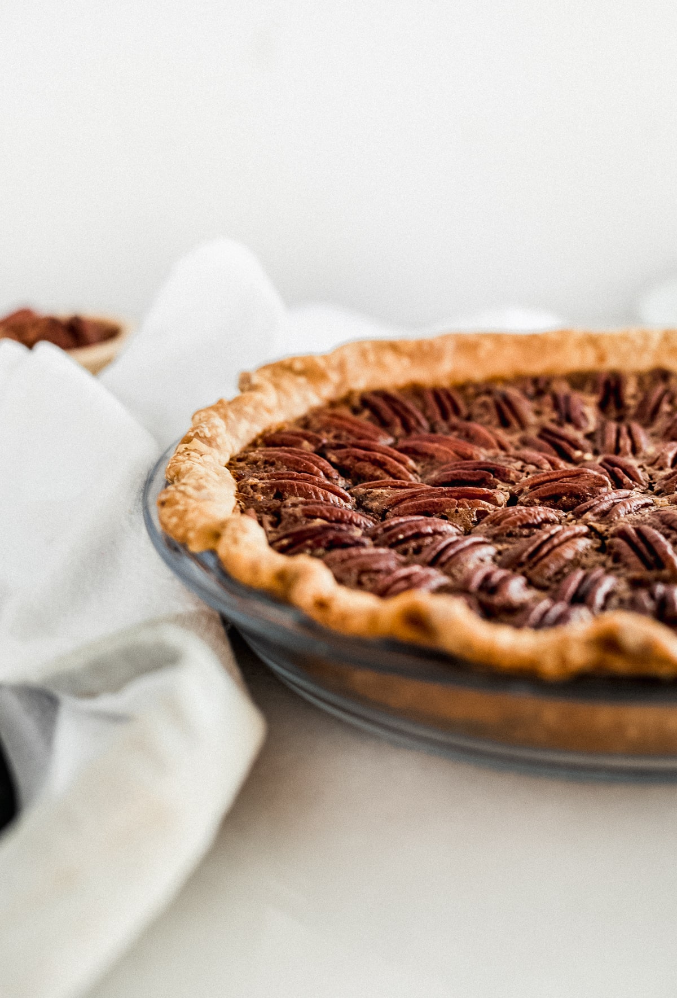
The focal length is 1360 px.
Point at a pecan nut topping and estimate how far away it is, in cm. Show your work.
Location: (546, 552)
Endpoints: (501, 567), (587, 536)
Size in the image = sqrt((587 - 501)**2 + (567 - 536)**2) = 91 px
Physical size ~ 2.4 cm
Distance = focal length * physical size / size in the image = 1360 * 2.4 / 91 = 35.9 cm
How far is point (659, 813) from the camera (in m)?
0.327
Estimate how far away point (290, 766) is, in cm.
33.9
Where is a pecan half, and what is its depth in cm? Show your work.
Location: (447, 498)
Endpoints: (389, 504), (502, 493)
Size in the image = sqrt((502 - 389)**2 + (504 - 493)**2) = 114 px
Physical size ~ 3.4 cm
Distance = focal length * physical size / size in the image = 1360 * 3.4 / 114 = 40.6 cm
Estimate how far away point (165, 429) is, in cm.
47.8
